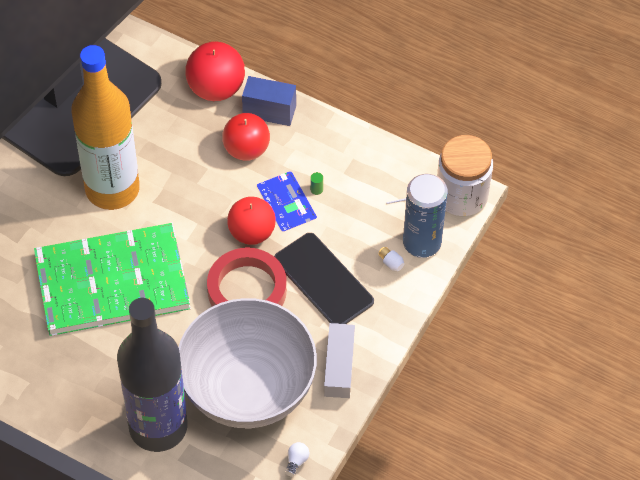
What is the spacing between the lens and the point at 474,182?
263.6 cm

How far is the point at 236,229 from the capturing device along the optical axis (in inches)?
104.01

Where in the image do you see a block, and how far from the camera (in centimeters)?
(269, 100), 274.5 centimeters

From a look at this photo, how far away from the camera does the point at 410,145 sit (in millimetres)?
2768

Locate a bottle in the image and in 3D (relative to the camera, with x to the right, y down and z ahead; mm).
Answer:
(151, 382), at (-202, 170, 2356)

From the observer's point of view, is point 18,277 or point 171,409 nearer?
point 171,409

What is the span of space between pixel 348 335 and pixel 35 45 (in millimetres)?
567

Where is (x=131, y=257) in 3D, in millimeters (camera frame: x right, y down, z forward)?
(-253, 24, 2649)

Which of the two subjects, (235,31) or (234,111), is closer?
(234,111)

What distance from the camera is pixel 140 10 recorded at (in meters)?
3.82

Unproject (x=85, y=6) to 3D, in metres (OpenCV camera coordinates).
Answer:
(-0.318, -0.317, 2.674)

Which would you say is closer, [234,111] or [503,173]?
[234,111]

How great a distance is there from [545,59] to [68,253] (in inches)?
55.06

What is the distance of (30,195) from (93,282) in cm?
17.9

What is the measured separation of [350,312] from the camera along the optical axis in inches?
102.99

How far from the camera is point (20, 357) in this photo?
258.6cm

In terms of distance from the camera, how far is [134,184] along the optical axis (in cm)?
269.3

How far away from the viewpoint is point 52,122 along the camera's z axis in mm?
2773

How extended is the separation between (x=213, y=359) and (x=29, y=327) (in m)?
0.25
